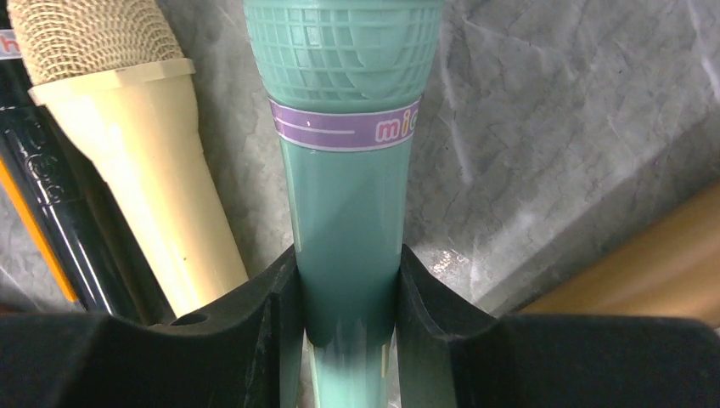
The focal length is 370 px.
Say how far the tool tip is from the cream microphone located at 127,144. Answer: 0.087 metres
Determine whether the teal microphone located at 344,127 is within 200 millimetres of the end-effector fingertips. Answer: Yes
